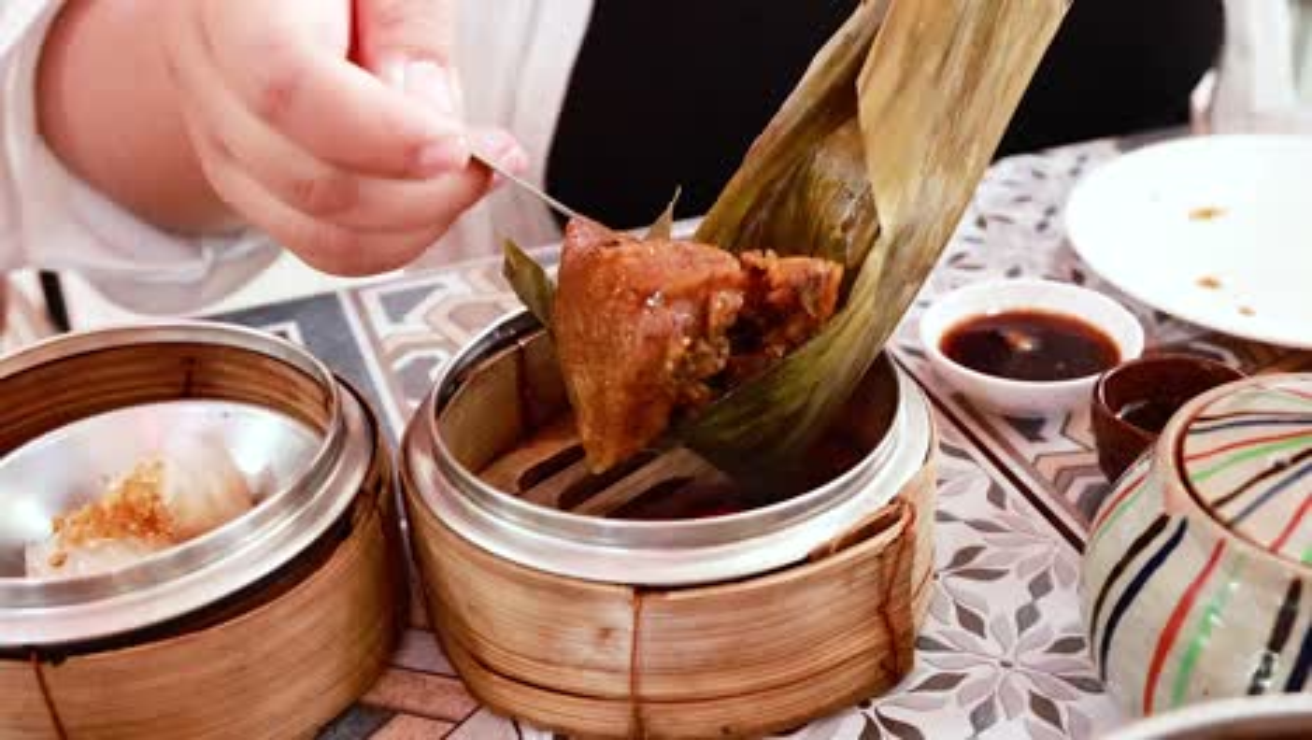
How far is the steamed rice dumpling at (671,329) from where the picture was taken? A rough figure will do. approx. 0.61 m
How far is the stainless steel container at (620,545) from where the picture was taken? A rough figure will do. approx. 0.59 m
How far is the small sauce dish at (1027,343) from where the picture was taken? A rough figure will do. approx. 0.78 m
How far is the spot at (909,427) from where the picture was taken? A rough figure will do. approx. 0.64 m
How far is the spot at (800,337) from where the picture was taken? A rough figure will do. approx. 0.63 m
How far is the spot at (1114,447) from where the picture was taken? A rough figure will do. approx. 0.69 m
